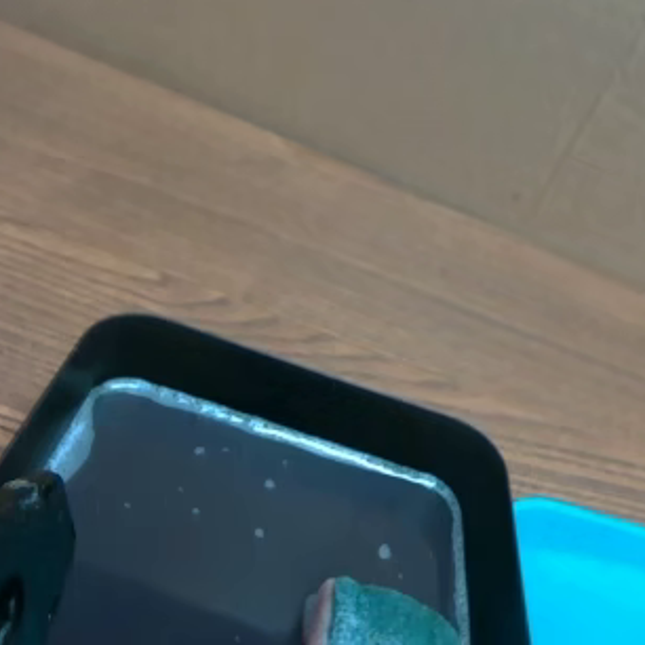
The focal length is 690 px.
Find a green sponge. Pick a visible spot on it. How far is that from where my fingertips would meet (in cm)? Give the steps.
Where the fingertips would meet: pixel (398, 510), depth ~ 9.5 cm
Green sponge: pixel (357, 614), depth ~ 22.8 cm
Forward = object depth - fingertip depth = 22.8 - 9.5 = 13.3 cm
Right of the fingertips ~ -1.5 cm
Down from the fingertips ~ 8.2 cm
Straight-line distance = sqrt(forward**2 + right**2 + down**2) = sqrt(13.3**2 + (-1.5)**2 + 8.2**2) = 15.7 cm
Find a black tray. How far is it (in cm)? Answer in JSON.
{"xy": [180, 580], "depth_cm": 23.8}
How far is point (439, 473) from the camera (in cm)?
31.3
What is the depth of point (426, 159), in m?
0.615
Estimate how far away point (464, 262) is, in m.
0.549
